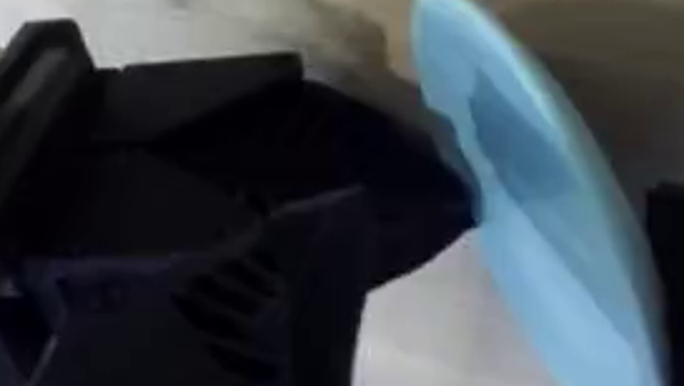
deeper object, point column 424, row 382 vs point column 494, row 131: Point column 424, row 382
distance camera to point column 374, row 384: 350 mm
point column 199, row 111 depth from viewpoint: 252 mm
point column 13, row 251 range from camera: 216 mm
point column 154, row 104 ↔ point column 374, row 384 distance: 146 mm
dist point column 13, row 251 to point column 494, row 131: 108 mm
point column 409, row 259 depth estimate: 242 mm
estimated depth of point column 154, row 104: 258 mm
